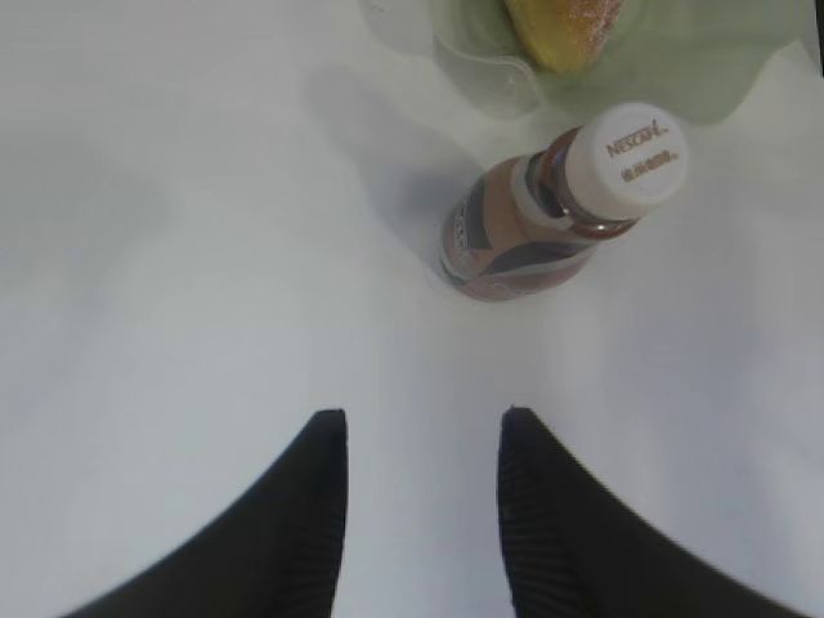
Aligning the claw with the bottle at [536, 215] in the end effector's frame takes 4.0 cm to the right and 1.7 cm up.
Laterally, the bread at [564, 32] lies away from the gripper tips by 7.1 cm to the right.
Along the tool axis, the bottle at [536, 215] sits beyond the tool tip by 11.5 cm.
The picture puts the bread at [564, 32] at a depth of 31.4 cm.
